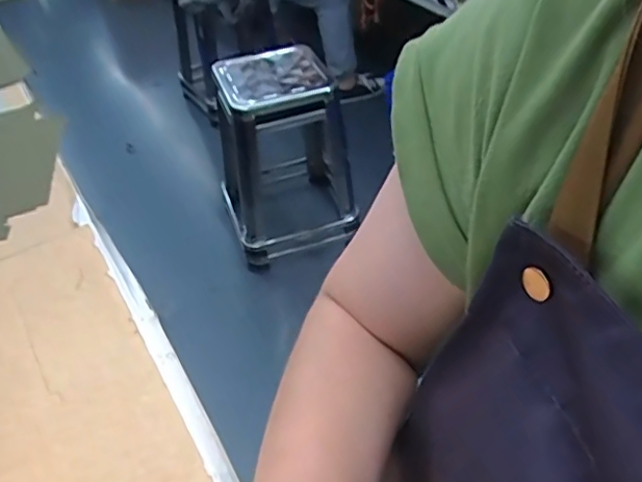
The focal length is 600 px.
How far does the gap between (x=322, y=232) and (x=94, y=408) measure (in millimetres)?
1163

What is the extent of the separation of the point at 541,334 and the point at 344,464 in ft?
0.376

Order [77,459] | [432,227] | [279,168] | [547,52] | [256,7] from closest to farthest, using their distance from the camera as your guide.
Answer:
[547,52], [432,227], [77,459], [279,168], [256,7]

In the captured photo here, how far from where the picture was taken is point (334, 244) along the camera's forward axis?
1784mm

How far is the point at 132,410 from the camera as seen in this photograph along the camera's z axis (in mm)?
622

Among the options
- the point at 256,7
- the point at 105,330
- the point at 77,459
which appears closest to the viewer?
the point at 77,459

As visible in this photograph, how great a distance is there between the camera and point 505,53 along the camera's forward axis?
22.0 cm

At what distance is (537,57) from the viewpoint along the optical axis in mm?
209

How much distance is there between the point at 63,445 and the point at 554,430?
0.537 m

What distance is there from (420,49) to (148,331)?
52.6 centimetres

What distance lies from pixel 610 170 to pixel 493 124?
0.047 m

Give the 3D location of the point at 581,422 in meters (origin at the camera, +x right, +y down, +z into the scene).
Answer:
(0.082, 0.057, 0.192)

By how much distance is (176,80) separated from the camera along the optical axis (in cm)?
256.5

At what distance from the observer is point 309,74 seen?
1.575 meters

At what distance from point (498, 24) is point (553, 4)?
0.024 m

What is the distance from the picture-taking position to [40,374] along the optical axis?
650 millimetres

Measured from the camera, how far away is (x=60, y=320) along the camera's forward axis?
703 millimetres

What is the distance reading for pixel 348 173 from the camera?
68.08 inches

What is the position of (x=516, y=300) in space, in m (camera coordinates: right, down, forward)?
(0.067, 0.020, 0.209)

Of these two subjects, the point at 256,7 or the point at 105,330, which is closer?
the point at 105,330

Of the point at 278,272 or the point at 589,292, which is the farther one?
the point at 278,272

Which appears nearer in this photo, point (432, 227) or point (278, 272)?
point (432, 227)

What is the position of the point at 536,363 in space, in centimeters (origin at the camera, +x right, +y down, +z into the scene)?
(7.3, 4.2, 20.6)
